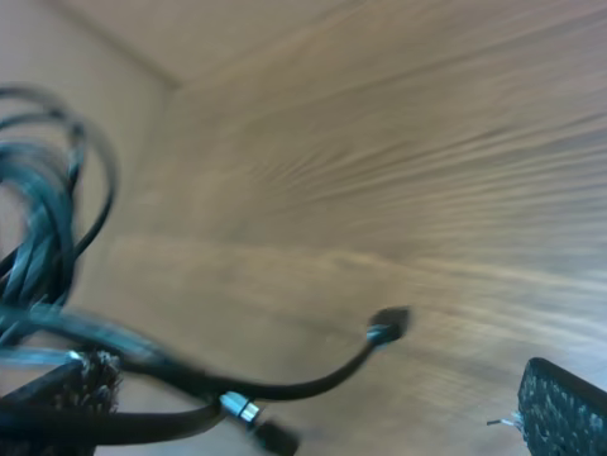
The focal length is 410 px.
### Guess how far the spot at (x=492, y=389) is from the lens. Measure in cm. Reply in plain English.
Maybe 27.3 cm.

### Depth of the small plug at (x=390, y=324) from the viewer? Measure in cm. Reply in plain English.
34.9 cm, roughly.

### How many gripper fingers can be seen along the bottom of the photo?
There are two gripper fingers in view.

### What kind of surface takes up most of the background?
A brown wood-grain surface.

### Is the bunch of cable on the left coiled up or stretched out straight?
The bunch of cable on the left is coiled up in loops.

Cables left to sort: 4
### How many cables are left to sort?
4 cables

### Kindly provide the distance between the spot at (x=545, y=186) and the spot at (x=165, y=234). Measure in cm. Reply in plain English.
About 61.8 cm apart.

